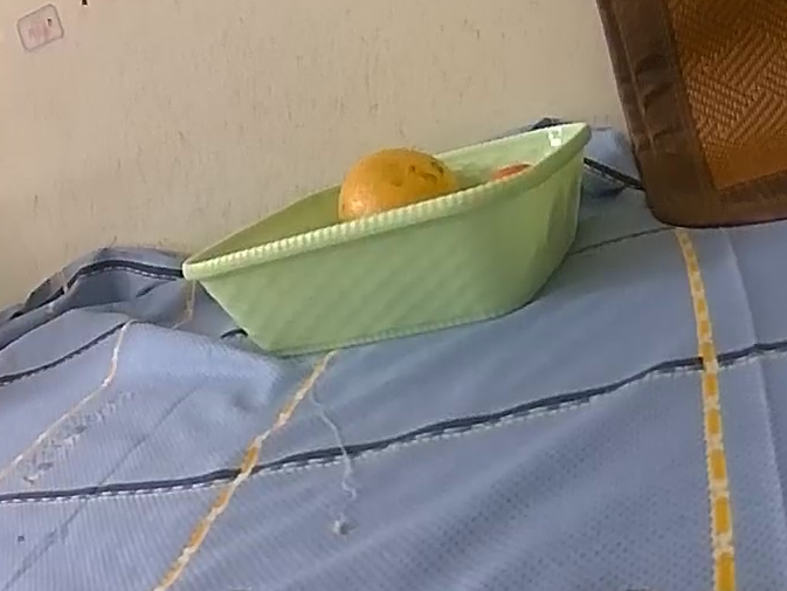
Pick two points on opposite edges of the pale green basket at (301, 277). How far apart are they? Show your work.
Real span ~ 16.4 cm
Edges: (218, 301), (576, 207)
Span in the image = sqrt((576 - 218)**2 + (301 - 207)**2) = 370 px
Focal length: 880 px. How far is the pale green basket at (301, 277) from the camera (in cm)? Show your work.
Depth = focal length * real span / span in the image = 880 * 16.4 / 370 = 39.0 cm
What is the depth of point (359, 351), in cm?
36.4
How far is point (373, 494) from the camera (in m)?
0.255
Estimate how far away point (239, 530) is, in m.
0.263
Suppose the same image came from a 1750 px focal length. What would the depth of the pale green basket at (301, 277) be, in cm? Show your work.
Depth = focal length * real span / span in the image = 1750 * 16.4 / 370 = 77.6 cm
